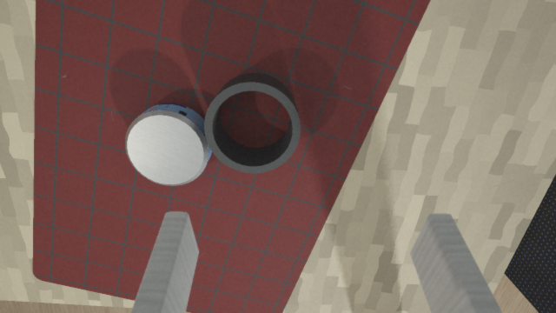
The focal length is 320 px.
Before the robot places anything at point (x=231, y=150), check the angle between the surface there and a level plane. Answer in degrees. 90 deg
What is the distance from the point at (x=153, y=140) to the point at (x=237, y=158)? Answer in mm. 86 mm
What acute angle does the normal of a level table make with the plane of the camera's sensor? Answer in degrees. 65 deg
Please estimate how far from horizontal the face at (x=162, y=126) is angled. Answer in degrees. 0 deg
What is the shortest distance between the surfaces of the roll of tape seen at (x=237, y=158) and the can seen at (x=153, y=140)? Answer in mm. 6 mm
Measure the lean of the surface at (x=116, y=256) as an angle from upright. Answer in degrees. 90 deg
